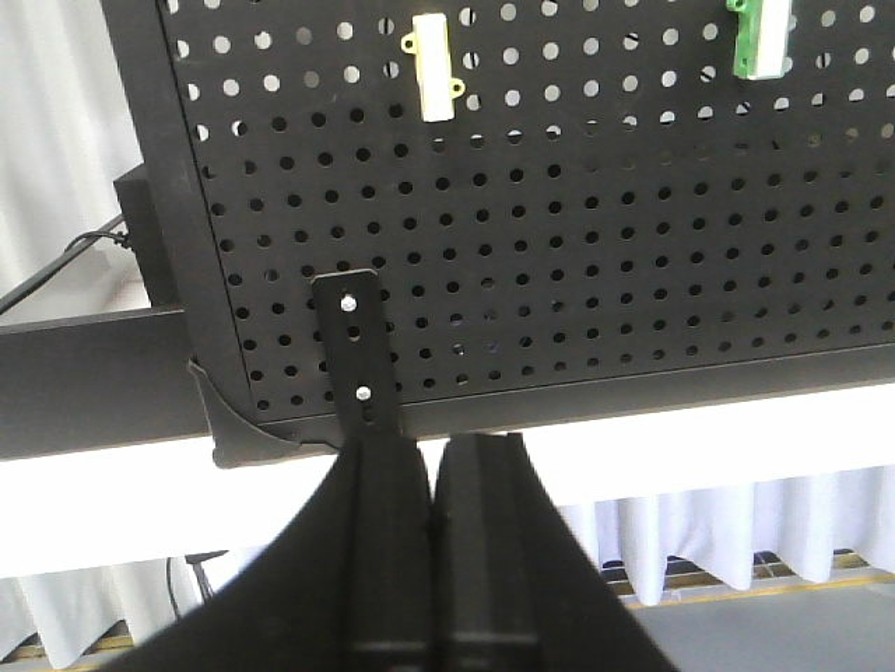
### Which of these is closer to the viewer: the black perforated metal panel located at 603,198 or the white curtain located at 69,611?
the black perforated metal panel

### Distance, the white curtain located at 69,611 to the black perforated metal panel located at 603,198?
1.335 meters

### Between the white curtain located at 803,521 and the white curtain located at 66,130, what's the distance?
1.361 meters

